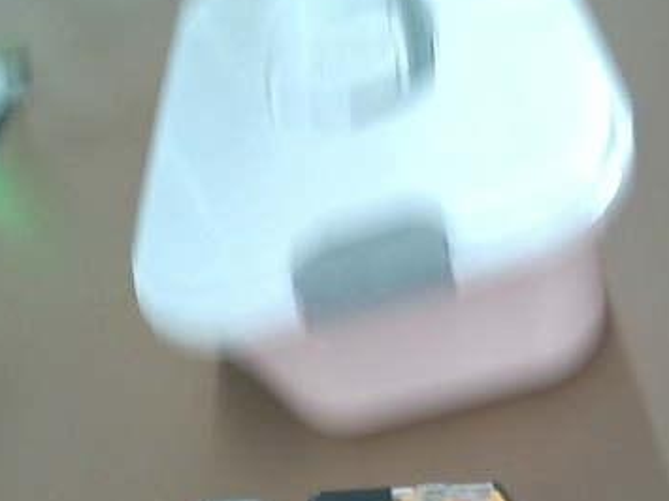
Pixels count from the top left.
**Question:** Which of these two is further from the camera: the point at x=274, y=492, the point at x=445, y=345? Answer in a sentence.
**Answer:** I'd go with the point at x=274, y=492.

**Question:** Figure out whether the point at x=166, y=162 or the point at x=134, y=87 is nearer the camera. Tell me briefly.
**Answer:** The point at x=166, y=162, I think.

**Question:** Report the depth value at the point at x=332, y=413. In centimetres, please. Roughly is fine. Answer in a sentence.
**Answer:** I'd estimate 39 centimetres.

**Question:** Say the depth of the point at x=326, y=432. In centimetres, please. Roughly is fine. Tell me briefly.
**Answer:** Depth: 44 centimetres.

